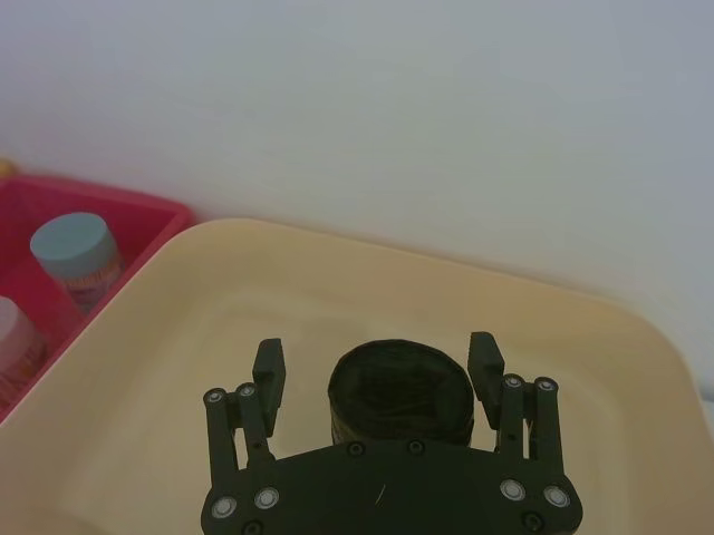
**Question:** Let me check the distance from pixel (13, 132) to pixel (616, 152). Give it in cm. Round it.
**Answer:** 46 cm

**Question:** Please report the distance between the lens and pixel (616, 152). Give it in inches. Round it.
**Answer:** 9 in

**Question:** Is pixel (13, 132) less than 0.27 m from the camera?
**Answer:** Nope

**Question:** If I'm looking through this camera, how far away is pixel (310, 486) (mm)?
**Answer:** 105 mm

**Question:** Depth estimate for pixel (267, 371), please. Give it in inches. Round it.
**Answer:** 6 in

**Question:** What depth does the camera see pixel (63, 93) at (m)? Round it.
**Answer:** 0.33 m

